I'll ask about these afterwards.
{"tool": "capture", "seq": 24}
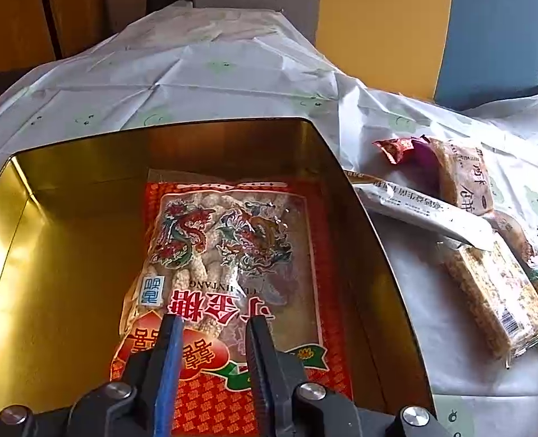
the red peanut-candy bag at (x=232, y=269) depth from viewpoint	0.220 meters
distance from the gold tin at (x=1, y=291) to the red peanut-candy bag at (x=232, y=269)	0.184 meters
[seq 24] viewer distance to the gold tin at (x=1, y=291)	0.205 meters
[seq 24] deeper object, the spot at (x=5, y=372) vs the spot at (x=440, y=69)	the spot at (x=440, y=69)
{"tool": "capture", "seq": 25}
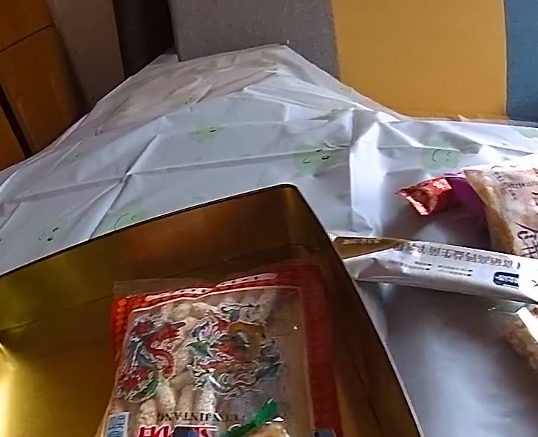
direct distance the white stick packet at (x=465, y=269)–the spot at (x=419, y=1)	0.801 meters
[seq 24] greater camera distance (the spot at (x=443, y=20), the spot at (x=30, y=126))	the spot at (x=443, y=20)
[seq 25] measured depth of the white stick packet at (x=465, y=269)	0.253 meters
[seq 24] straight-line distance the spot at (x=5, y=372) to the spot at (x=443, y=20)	1.121 meters
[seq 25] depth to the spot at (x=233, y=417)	0.206 meters
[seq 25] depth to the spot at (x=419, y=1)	0.842 meters
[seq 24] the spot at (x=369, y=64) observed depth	0.891 meters
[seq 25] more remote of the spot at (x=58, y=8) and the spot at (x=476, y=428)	the spot at (x=58, y=8)
